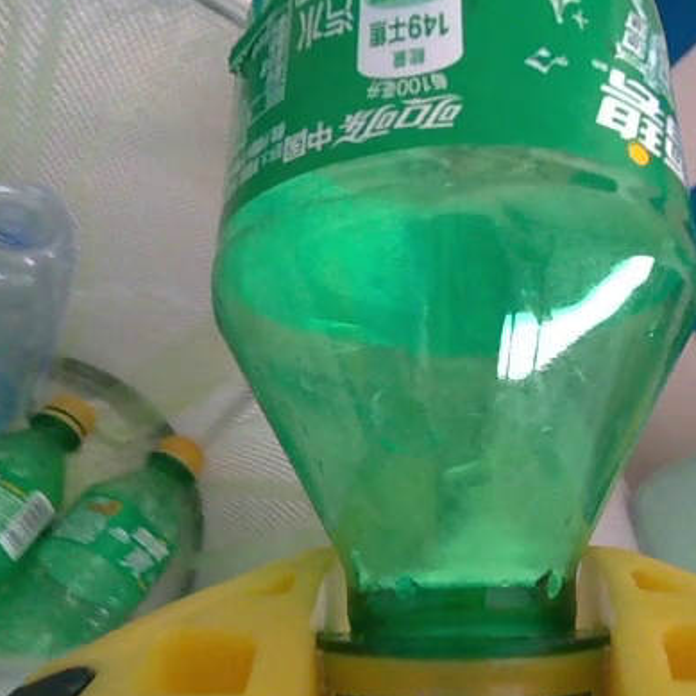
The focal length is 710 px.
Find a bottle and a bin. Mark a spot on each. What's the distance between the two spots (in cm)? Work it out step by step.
Bottle: pixel (453, 258), depth ~ 6.9 cm
Bin: pixel (77, 97), depth ~ 29.4 cm
Offset across the image ~ 18.2 cm
Depth offset = 29.4 - 6.9 = 22.5 cm
Total distance = sqrt(offset across the image**2 + depth offset**2) = sqrt(18.2**2 + 22.5**2) = 28.9 cm
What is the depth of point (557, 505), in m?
0.075
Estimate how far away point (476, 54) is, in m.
0.073
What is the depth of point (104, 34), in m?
0.276
